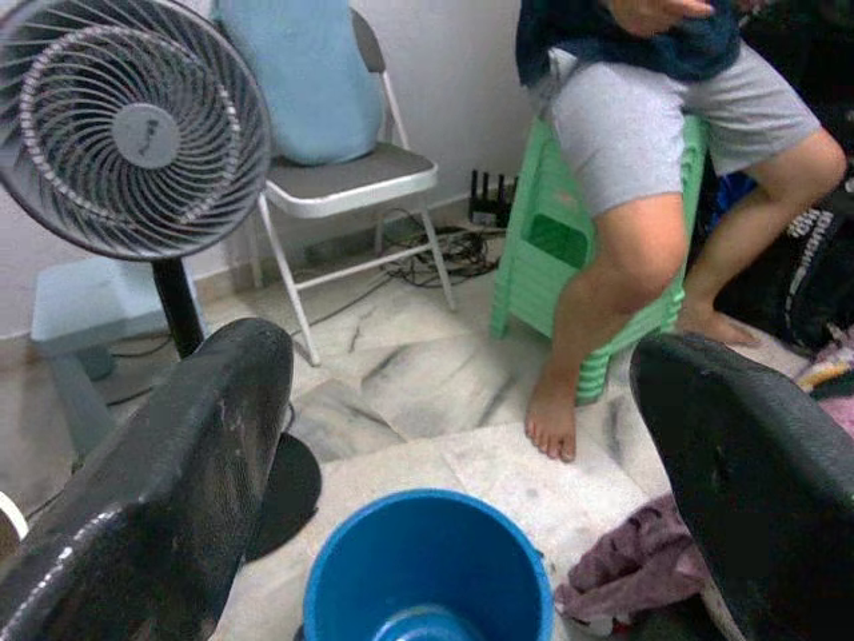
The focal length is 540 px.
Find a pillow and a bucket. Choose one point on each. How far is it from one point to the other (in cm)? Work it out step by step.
Pillow: at (298, 46), depth ≈ 116.8 cm
Bucket: at (431, 593), depth ≈ 79.4 cm
Gap across the image ≈ 103.9 cm
Depth gap = 116.8 - 79.4 = 37.4 cm
Straight-line distance = sqrt(gap across the image^2 + depth gap^2) = sqrt(103.9^2 + 37.4^2) = 110.4 cm
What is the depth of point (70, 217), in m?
0.522
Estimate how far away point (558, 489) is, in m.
0.980
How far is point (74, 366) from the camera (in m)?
0.959
